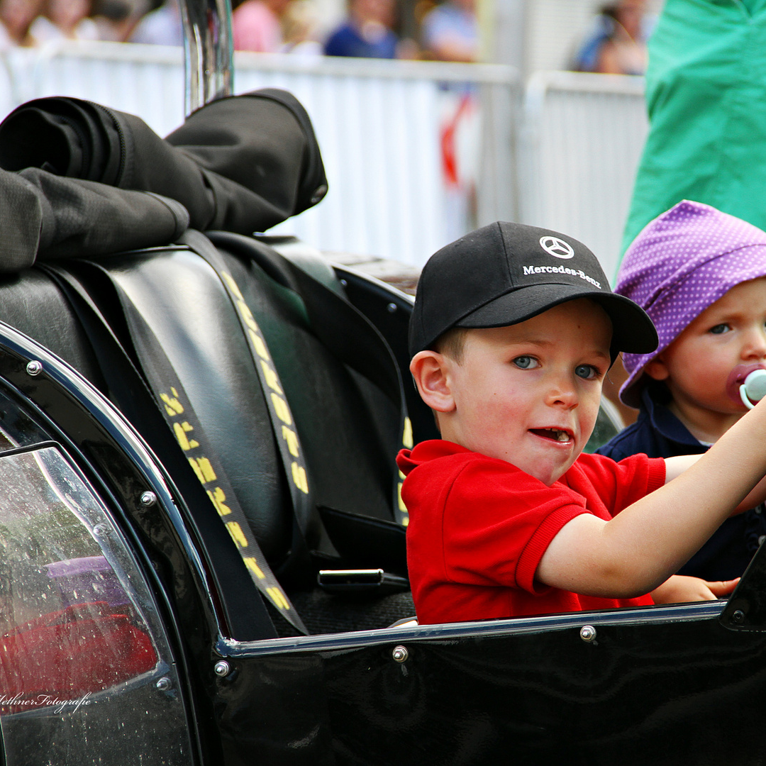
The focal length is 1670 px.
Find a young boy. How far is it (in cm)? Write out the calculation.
Location: (536, 430)
Edges: (415, 313), (705, 595)
Span in pixels = √((705 − 415)² + (595 − 313)²) = 405 px
Real span ≈ 32.7 cm
Distance from the camera = focal length × real span ÷ span in pixels = 1670 × 32.7 ÷ 405 = 134.8 cm
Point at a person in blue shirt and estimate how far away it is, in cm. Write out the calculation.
Location: (707, 352)
Edges: (701, 203), (707, 579)
Span in pixels = √((707 − 701)² + (579 − 203)²) = 376 px
Real span ≈ 38.1 cm
Distance from the camera = focal length × real span ÷ span in pixels = 1670 × 38.1 ÷ 376 = 169.2 cm
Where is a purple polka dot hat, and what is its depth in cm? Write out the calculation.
Location: (695, 274)
Edges: (623, 354), (759, 230)
Span in pixels = √((759 − 623)² + (354 − 230)²) = 184 px
Real span ≈ 18.6 cm
Distance from the camera = focal length × real span ÷ span in pixels = 1670 × 18.6 ÷ 184 = 168.8 cm
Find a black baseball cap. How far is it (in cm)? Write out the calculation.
Location: (518, 285)
Edges: (419, 280), (649, 317)
Span in pixels = √((649 − 419)² + (317 − 280)²) = 233 px
Real span ≈ 19.2 cm
Distance from the camera = focal length × real span ÷ span in pixels = 1670 × 19.2 ÷ 233 = 137.6 cm
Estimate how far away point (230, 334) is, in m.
1.719
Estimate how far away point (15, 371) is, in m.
1.287
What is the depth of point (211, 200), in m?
1.840
